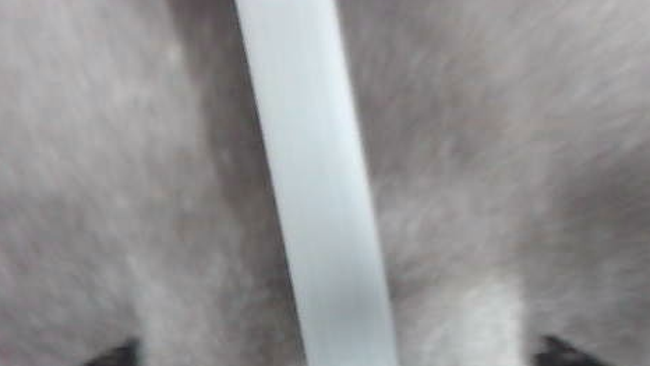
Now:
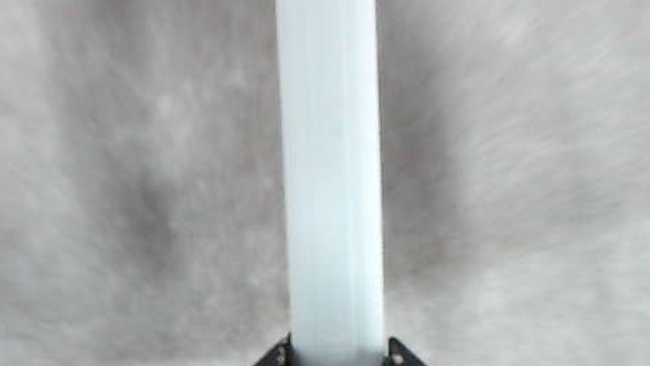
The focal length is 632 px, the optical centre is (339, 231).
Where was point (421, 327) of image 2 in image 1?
[505, 336]
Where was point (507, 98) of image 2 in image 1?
[620, 35]
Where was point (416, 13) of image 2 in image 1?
out of view
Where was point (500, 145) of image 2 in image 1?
[610, 99]
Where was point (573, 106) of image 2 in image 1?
out of view
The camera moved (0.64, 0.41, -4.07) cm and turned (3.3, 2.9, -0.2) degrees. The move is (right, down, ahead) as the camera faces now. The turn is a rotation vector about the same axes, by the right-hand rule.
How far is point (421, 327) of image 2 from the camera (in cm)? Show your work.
In image 1: (505, 336)
Lens distortion: small
With the camera's turn undone = (505, 336) rotated by (-3.3, -2.9, 0.2) degrees = (472, 373)
Disparity in x = 472 - 421 = 51 px
Pixels from centre = 472 - 339 = 133 px
Depth = (focal length * move right - pixels from centre * move ahead) / disparity = (632 * 0.64 - 133 * (-4.07)) / 51 = (404.48 - (-541.31)) / 51 = 945.79 / 51 = 18.5 cm
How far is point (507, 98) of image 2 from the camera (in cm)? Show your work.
In image 1: (620, 35)
Lens distortion: small
With the camera's turn undone = (620, 35) rotated by (-3.3, -2.9, 0.2) degrees = (579, 79)
Disparity in x = 579 - 507 = 72 px
Pixels from centre = 579 - 339 = 240 px
Depth = (focal length * move right - pixels from centre * move ahead) / disparity = (632 * 0.64 - 240 * (-4.07)) / 72 = (404.48 - (-976.8)) / 72 = 1381.28 / 72 = 19.2 cm
